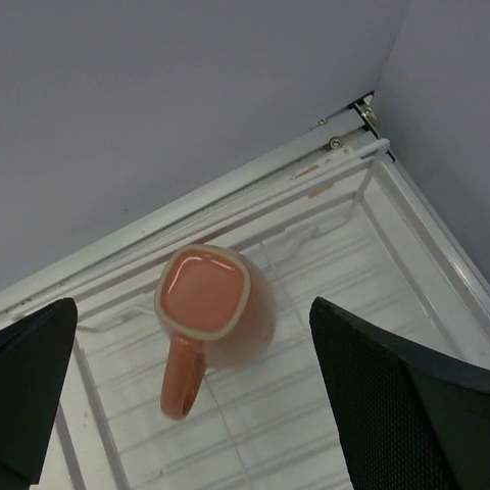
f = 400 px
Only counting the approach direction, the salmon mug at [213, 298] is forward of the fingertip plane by 4 centimeters.
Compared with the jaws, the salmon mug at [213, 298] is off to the right.
